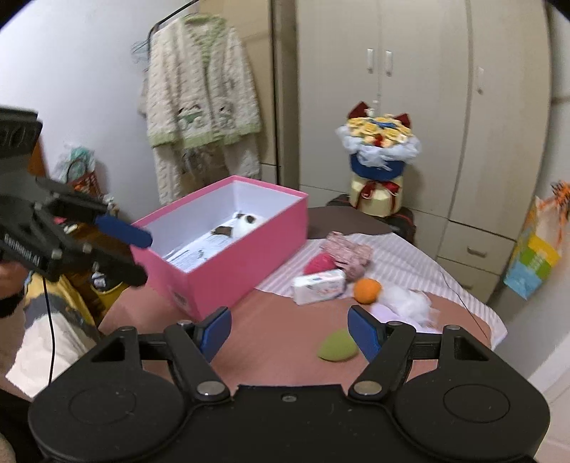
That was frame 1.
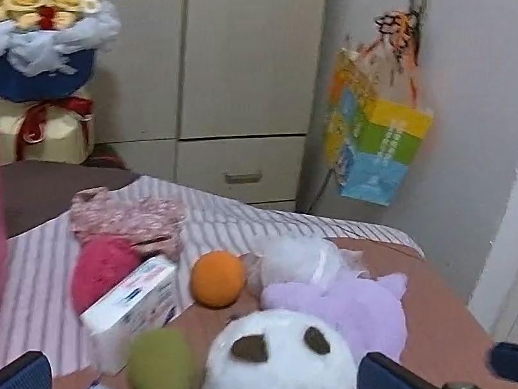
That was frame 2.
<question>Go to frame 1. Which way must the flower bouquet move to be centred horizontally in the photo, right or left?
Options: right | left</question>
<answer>left</answer>
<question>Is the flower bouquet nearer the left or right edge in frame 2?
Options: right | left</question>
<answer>left</answer>
